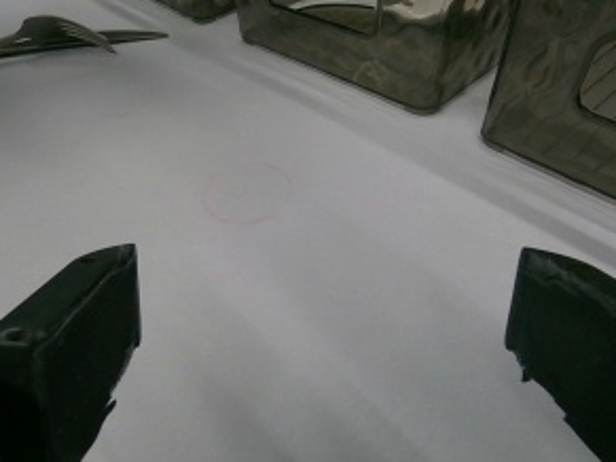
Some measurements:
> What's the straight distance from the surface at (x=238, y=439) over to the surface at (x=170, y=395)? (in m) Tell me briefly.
About 0.026 meters.
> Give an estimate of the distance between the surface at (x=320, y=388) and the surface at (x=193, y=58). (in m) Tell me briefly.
Looks like 0.235 meters.
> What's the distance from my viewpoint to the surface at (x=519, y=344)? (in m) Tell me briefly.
Its depth is about 0.093 meters.
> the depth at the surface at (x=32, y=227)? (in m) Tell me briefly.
Looks like 0.195 meters.
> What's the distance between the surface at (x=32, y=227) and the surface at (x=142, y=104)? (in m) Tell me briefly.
My estimate is 0.099 meters.
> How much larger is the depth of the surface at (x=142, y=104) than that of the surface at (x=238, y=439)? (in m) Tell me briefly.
Around 0.128 meters, I think.
